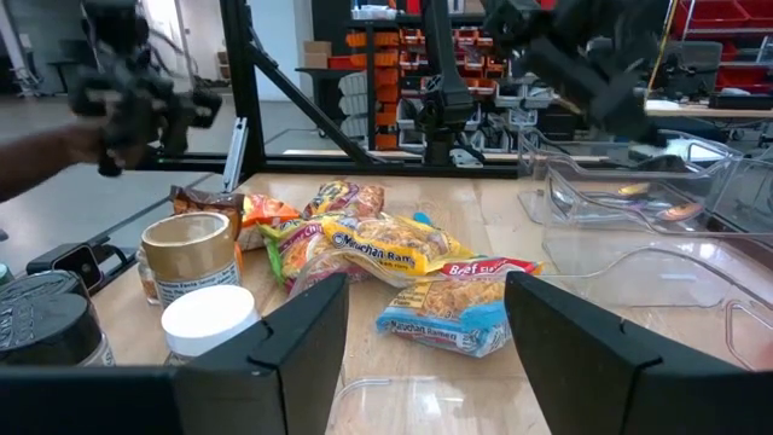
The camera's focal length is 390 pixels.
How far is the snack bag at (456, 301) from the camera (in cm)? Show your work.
Actual size ≈ 7.5 cm
Opposite edges: (445, 348), (467, 261)
Size in pixels = √((467 - 445)² + (348 - 261)²) = 90 px
Distance from the camera = focal length × actual size / size in pixels = 390 × 7.5 / 90 = 32.5 cm
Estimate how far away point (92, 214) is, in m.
2.135
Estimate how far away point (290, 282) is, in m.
0.402
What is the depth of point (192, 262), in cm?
27.2
